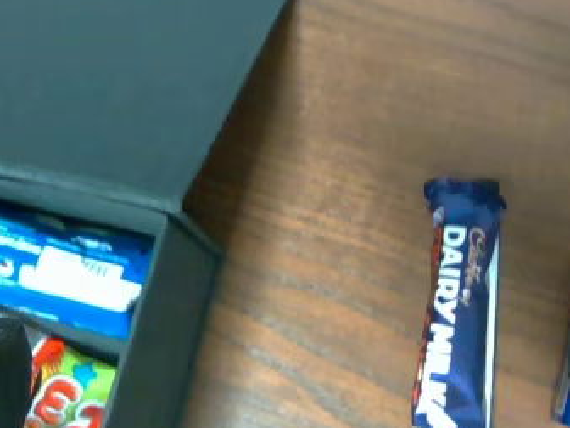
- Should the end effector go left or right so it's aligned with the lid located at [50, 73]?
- Easy: left.
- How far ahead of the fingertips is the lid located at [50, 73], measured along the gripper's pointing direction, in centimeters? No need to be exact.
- I'd say 17 centimeters.
